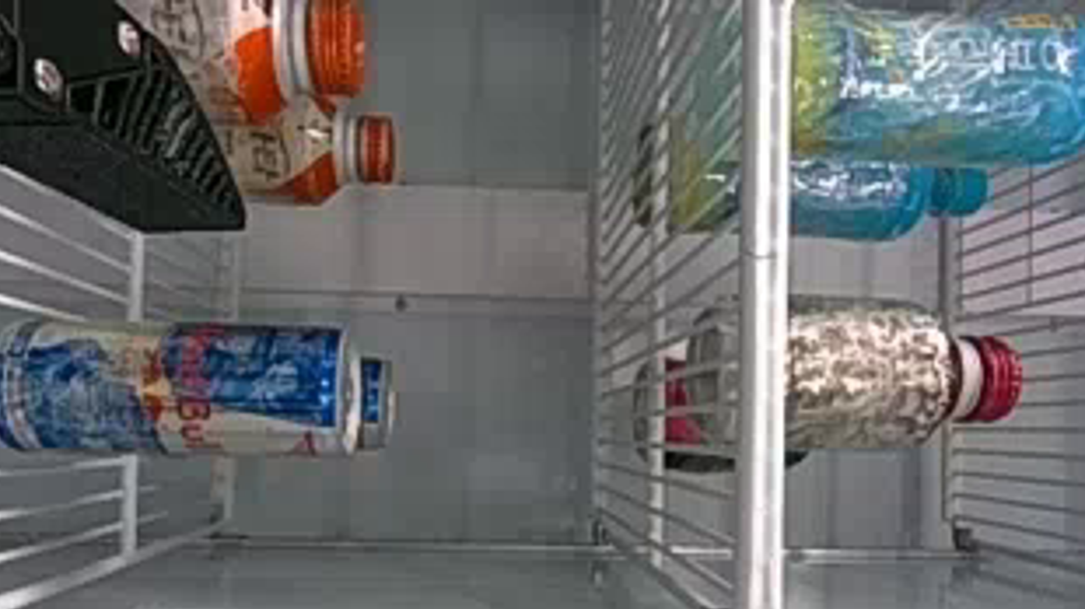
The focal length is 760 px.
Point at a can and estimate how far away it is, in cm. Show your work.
Pixel: (187, 390)
Edge pixels: (171, 327), (171, 453)
Span in the image = 453 − 327 = 126 px
True span ≈ 4.9 cm
Distance = focal length × true span ÷ span in the image = 760 × 4.9 ÷ 126 = 29.6 cm
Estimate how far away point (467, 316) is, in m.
0.580
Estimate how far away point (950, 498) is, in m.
0.583
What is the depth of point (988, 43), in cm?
30.2
